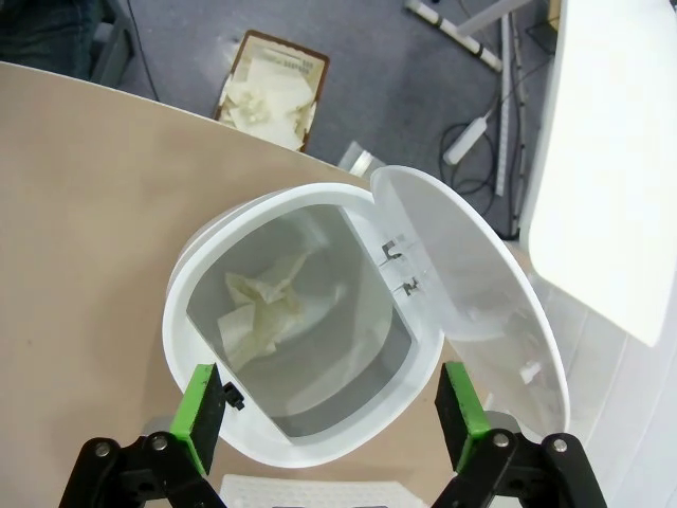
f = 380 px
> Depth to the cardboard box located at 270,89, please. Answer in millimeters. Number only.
957
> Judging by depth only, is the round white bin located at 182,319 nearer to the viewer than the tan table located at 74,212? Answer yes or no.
Yes
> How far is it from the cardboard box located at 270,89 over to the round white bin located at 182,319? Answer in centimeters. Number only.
95.1
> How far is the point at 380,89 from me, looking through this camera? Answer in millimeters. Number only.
1241
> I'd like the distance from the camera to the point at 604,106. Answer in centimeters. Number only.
44.5
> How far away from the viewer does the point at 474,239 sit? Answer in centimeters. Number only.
9.3
